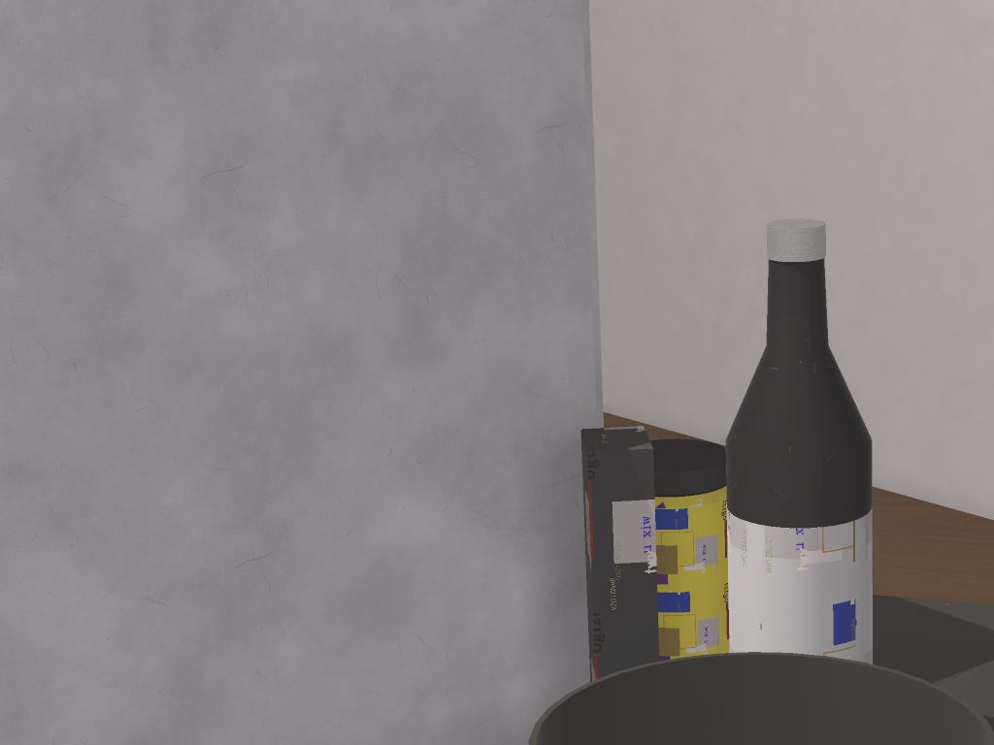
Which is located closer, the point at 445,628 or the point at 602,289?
the point at 445,628

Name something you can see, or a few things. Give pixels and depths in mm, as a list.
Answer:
- box (619, 548): 1094 mm

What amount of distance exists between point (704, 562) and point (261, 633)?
274mm

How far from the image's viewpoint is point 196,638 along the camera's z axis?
100.7 centimetres

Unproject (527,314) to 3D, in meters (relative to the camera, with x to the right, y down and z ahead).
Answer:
(0.017, -0.031, 1.092)

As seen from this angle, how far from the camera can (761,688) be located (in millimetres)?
966

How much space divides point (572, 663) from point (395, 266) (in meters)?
0.266

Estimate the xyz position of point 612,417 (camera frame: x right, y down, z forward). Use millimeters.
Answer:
(280, 109, 4887)

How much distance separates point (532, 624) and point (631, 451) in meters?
0.122

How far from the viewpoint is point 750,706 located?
3.179 feet

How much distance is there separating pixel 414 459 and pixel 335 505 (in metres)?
0.052

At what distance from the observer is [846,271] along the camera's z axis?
4203mm

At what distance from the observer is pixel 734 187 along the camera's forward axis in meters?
4.428

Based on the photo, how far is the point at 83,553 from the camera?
3.159ft

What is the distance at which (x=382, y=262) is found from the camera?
1033 millimetres

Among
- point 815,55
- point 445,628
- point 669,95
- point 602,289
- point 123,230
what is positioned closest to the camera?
point 123,230

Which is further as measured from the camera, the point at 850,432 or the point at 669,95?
the point at 669,95

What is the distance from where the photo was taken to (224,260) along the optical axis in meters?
0.980
